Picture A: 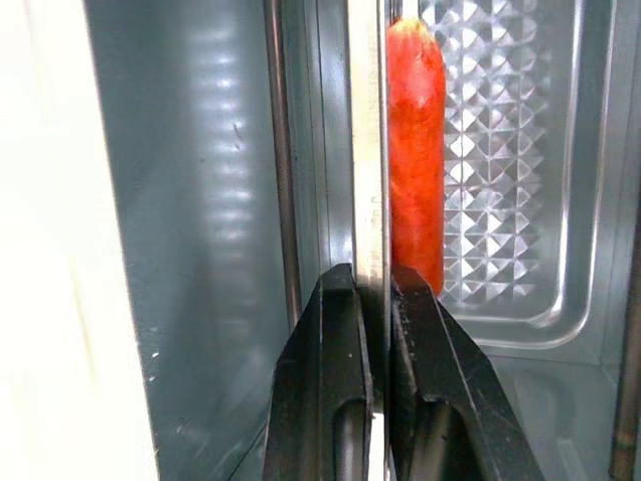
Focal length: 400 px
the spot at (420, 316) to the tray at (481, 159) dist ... 0.22 meters
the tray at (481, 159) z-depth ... 0.26 meters
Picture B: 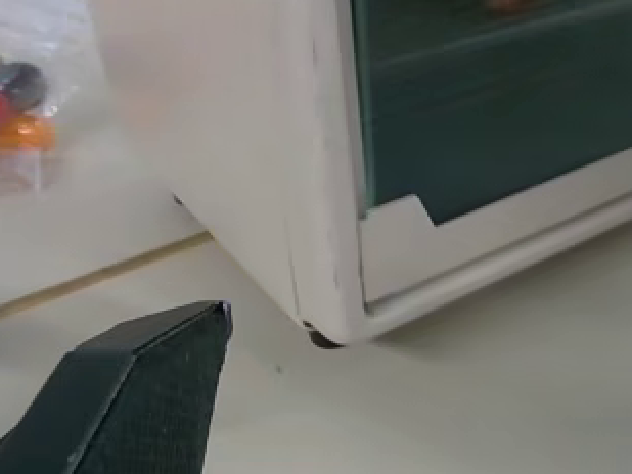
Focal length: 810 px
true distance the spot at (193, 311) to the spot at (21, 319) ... 0.25 meters
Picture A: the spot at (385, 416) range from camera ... 0.07 meters
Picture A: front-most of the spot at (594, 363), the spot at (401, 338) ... the spot at (401, 338)
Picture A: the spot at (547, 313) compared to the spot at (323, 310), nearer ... the spot at (323, 310)
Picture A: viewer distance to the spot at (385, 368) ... 0.07 meters
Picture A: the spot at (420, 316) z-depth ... 0.07 meters
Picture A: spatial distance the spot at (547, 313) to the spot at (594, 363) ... 0.04 meters
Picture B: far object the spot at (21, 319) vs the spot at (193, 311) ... the spot at (21, 319)
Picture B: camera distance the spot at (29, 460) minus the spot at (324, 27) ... -0.12 meters
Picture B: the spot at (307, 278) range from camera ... 0.23 meters
